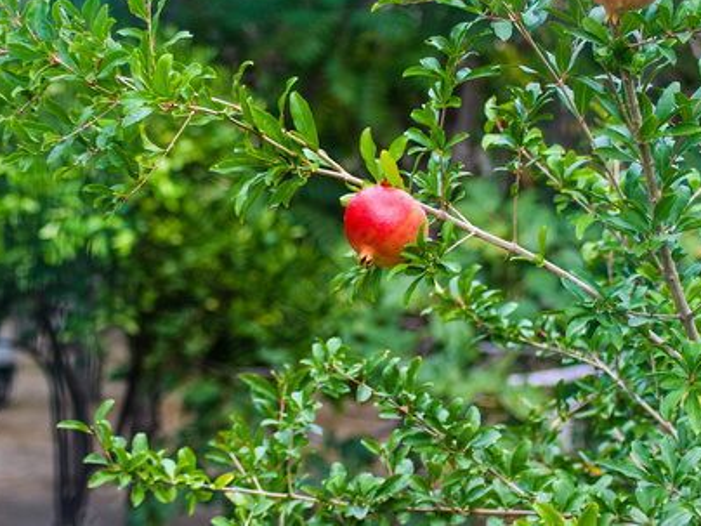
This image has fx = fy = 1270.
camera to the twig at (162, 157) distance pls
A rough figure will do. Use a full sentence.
The twig at (162, 157) appears at a camera distance of 4 ft.
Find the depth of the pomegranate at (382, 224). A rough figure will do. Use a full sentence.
The range from the camera to the pomegranate at (382, 224) is 4 ft.
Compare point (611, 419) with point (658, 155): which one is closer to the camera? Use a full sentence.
Depth-wise, of point (611, 419) and point (658, 155), the nearer is point (658, 155).
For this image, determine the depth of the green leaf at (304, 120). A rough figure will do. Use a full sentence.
Along the camera's viewing axis, the green leaf at (304, 120) is 4 ft out.
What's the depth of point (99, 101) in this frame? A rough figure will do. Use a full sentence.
Point (99, 101) is at a depth of 4 ft.
